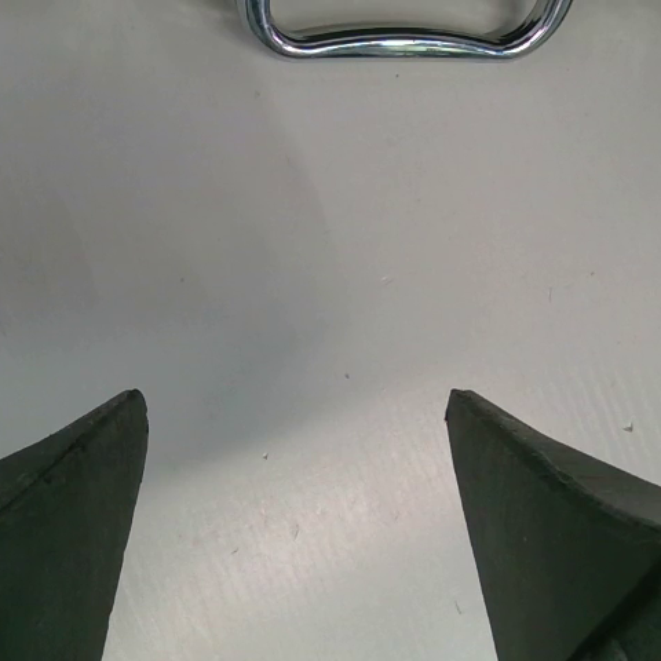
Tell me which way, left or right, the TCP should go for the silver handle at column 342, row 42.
right
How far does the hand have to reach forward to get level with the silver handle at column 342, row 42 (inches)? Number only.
4.5
